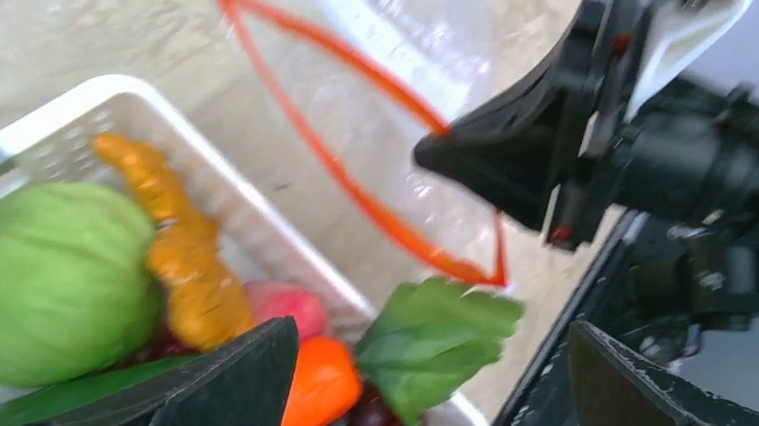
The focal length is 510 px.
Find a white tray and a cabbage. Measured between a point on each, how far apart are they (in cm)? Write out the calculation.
White tray: at (38, 151), depth ≈ 22.8 cm
Cabbage: at (54, 290), depth ≈ 20.8 cm
Difference across the image ≈ 6.6 cm
Depth difference = 22.8 - 20.8 = 2.0 cm
Straight-line distance = √(difference across the image² + depth difference²) = √(6.6² + 2.0²) = 6.9 cm
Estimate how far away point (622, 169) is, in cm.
18.8
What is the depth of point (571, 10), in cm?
55.4
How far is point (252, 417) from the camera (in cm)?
11.2
